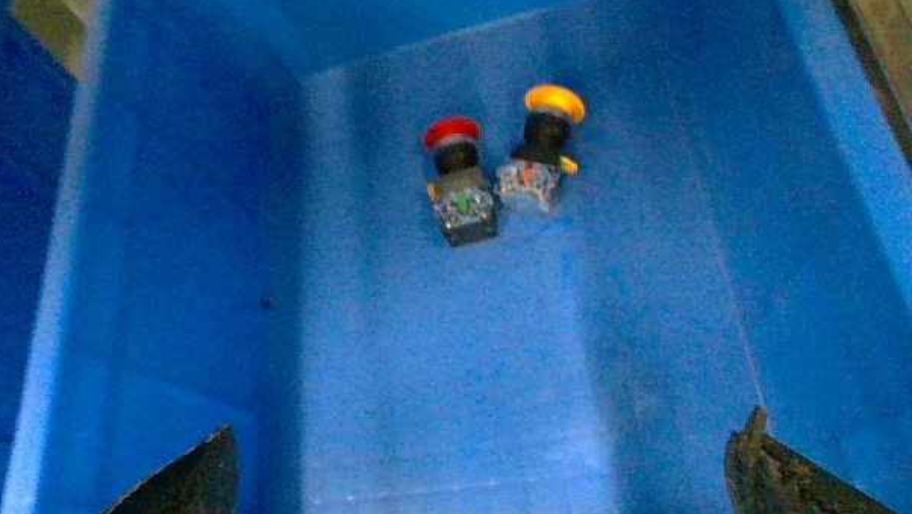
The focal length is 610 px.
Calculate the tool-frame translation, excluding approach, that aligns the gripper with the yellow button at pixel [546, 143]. Right 6.9 cm, down 3.0 cm
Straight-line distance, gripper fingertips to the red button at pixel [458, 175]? About 32.0 cm
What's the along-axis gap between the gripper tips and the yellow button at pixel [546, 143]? About 32.5 cm
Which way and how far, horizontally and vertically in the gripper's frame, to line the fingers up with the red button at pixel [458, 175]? Right 1.1 cm, down 4.9 cm
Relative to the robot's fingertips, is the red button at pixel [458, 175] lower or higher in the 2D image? Higher
